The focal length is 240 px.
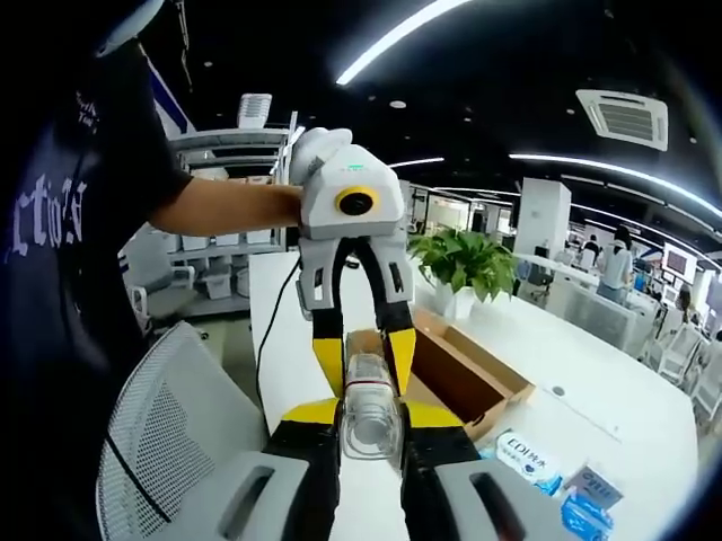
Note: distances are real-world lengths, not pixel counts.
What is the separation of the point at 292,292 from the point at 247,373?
3.203 feet

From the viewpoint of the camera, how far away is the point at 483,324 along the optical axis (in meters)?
0.77

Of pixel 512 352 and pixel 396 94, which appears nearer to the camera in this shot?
pixel 512 352

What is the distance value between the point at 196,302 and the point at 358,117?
3650 millimetres

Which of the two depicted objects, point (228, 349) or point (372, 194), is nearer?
point (372, 194)

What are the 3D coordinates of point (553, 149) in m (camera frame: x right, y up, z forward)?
(3.082, 2.418, 2.641)

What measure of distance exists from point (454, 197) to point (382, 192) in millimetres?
6633

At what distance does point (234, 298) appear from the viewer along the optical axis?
7.264ft

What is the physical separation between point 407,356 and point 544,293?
4776 millimetres

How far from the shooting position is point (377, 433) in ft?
0.30

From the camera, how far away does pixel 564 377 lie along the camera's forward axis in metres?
0.47

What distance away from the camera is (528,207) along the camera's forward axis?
4.59 meters

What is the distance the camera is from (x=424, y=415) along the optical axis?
0.296 feet

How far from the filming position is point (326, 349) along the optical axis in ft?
0.53

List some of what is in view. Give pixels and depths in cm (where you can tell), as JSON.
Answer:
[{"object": "potted plant", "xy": [464, 262], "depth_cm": 69.5}, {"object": "bottle", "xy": [372, 419], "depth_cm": 9.3}, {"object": "white table", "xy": [610, 395]}, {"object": "open cardboard shoe box", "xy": [487, 382], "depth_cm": 34.3}]

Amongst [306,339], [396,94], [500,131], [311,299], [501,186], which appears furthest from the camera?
[501,186]

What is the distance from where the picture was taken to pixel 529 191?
4.48 m

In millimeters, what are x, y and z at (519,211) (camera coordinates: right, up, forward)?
(3662, 1983, 4904)
